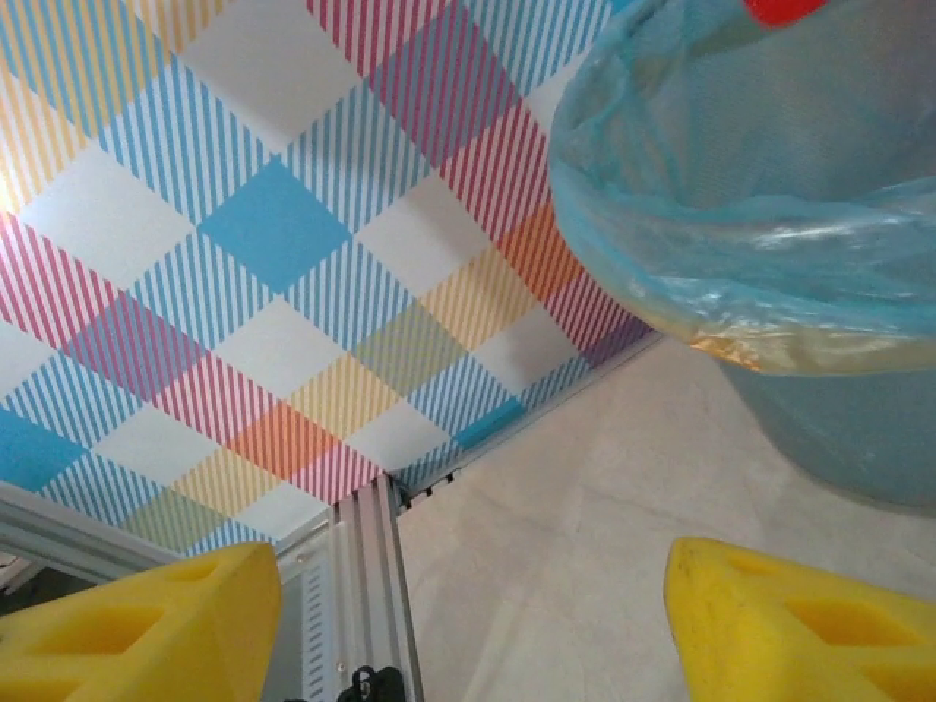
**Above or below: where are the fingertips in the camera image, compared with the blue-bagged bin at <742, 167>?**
Below

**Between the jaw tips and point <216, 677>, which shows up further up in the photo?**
The jaw tips

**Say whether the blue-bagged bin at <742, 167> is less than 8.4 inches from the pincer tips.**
Nope

